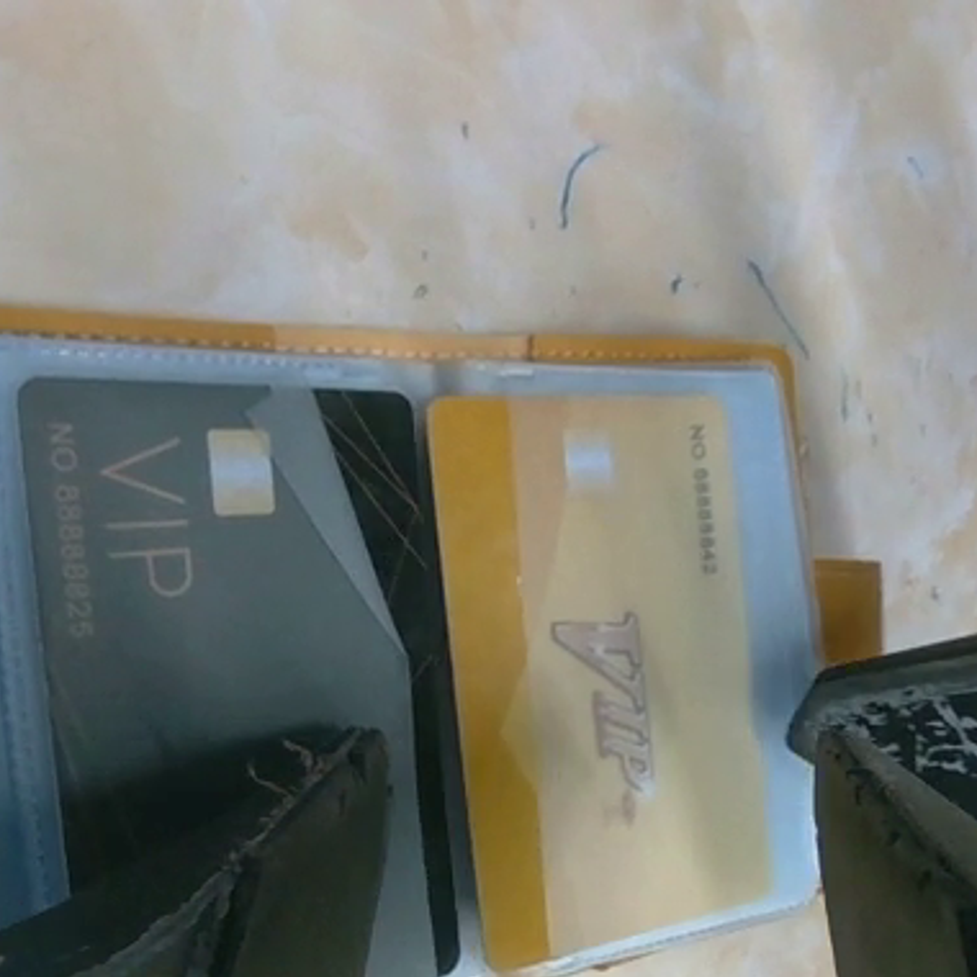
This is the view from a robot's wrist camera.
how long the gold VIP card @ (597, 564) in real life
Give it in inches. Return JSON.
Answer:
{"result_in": 3.4}
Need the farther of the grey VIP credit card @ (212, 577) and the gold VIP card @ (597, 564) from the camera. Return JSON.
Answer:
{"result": "gold VIP card"}
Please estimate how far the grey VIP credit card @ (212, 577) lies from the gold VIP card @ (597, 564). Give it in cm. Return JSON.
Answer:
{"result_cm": 6.0}
